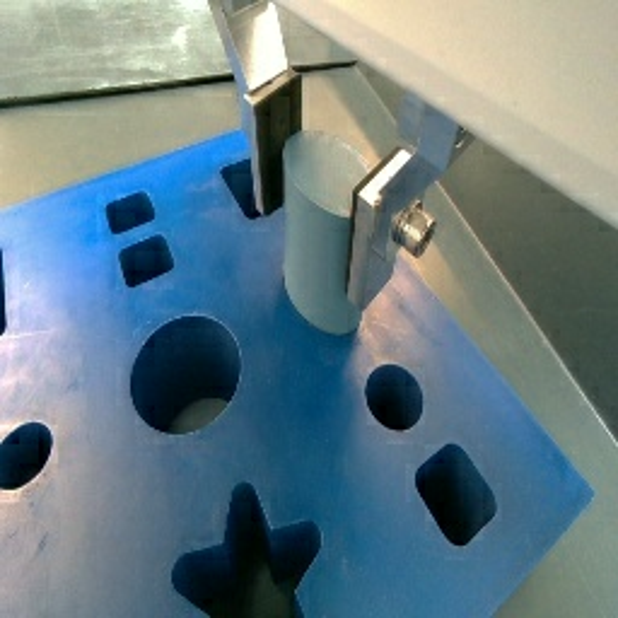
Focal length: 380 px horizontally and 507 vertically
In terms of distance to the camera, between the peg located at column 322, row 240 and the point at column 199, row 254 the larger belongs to the point at column 199, row 254.
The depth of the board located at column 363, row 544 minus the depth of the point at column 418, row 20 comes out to five centimetres.
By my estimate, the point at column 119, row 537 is twelve centimetres from the camera.
